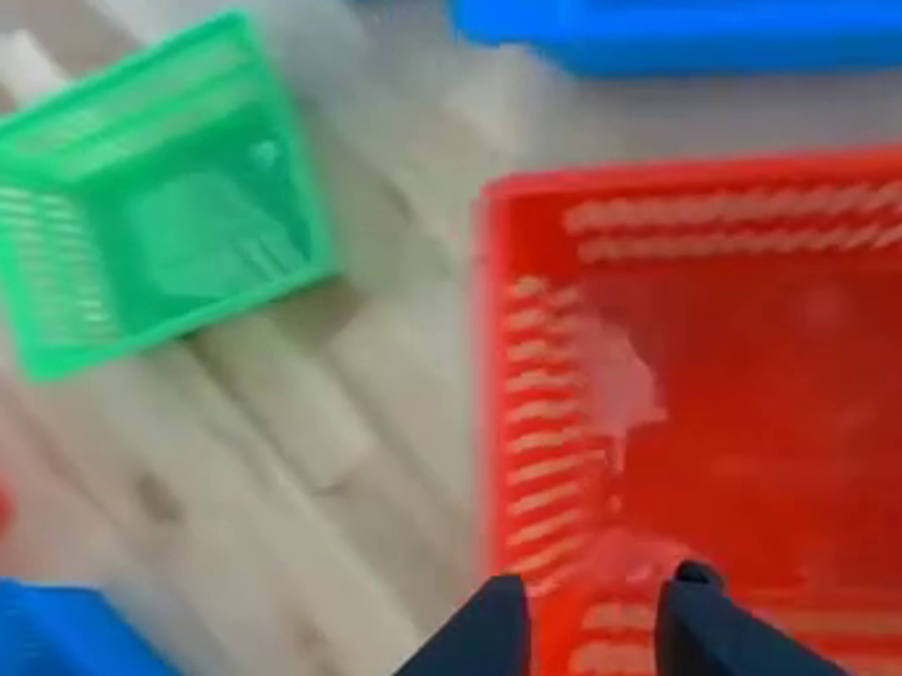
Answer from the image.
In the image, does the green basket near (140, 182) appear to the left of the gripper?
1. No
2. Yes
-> 2.
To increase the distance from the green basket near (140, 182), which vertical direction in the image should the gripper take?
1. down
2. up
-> 1.
